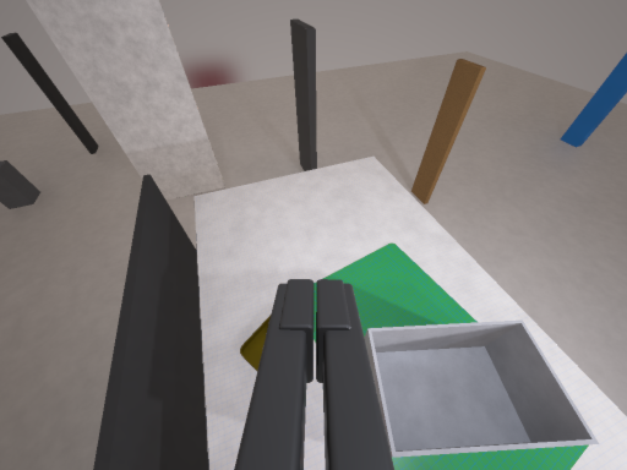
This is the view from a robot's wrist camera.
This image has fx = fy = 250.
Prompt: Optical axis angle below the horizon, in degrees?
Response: Roughly 49 degrees

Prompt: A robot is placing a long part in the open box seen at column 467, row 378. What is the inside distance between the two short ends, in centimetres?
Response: Roughly 25.9 cm

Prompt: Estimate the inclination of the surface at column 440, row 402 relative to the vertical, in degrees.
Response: Roughly 90 degrees

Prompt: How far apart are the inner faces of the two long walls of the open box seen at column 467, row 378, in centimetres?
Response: Roughly 15.4 cm

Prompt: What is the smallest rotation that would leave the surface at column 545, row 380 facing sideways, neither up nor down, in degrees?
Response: Roughly 0 degrees

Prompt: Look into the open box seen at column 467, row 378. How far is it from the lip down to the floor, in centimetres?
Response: Roughly 12.6 cm

